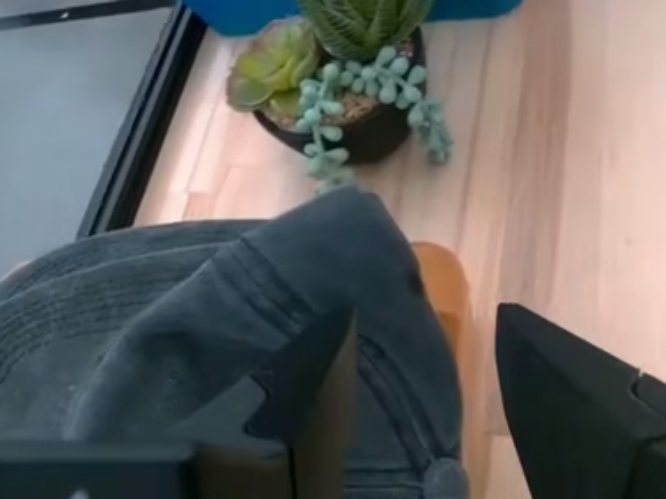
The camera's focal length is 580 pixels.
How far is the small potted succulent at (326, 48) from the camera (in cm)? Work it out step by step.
Real span ≈ 9.5 cm
Edges: (242, 54), (422, 42)
Span in pixels = √((422 - 242)² + (54 - 42)²) = 180 px
Distance from the camera = focal length · real span / span in pixels = 580 · 9.5 / 180 = 30.6 cm
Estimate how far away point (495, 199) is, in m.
0.31
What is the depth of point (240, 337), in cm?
16.8
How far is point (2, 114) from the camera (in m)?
2.01
